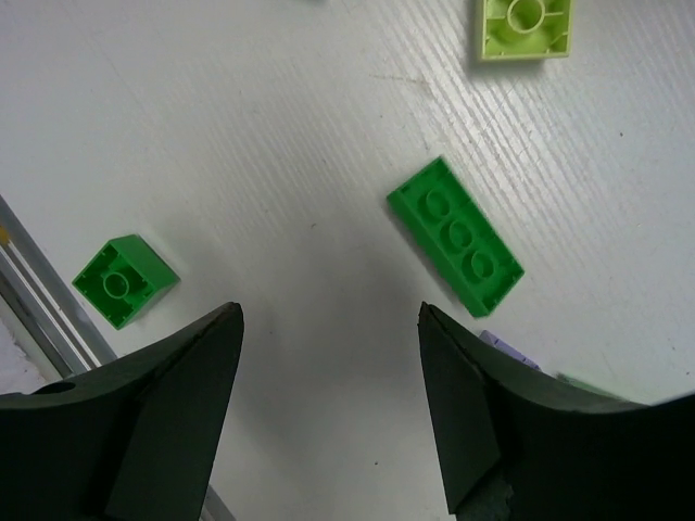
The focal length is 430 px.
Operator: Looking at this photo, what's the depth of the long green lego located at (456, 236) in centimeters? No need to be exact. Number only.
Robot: 18
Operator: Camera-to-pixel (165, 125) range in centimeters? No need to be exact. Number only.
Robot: 20
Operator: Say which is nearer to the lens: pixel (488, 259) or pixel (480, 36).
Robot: pixel (480, 36)
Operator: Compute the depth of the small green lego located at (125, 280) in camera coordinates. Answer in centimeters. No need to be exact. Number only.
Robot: 20
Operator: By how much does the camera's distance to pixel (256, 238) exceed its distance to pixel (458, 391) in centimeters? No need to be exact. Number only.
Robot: 11
